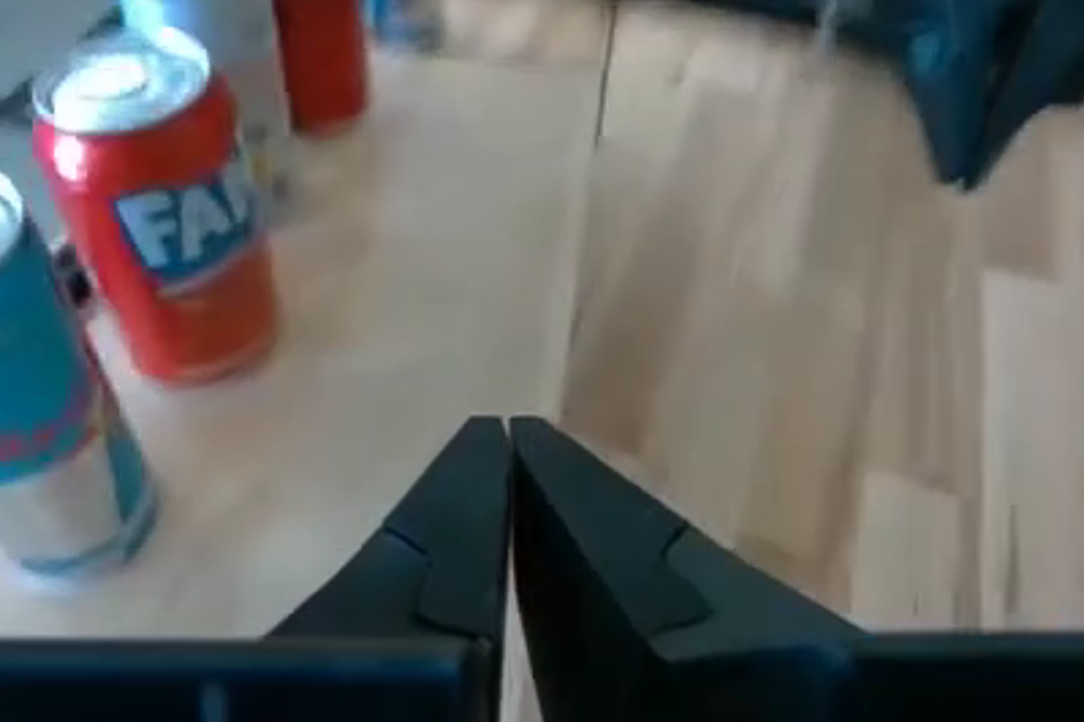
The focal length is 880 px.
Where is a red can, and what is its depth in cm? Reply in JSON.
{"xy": [137, 112], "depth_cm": 26.4}
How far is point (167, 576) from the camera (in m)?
0.290
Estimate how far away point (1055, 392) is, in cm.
38.4
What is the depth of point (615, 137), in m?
0.518
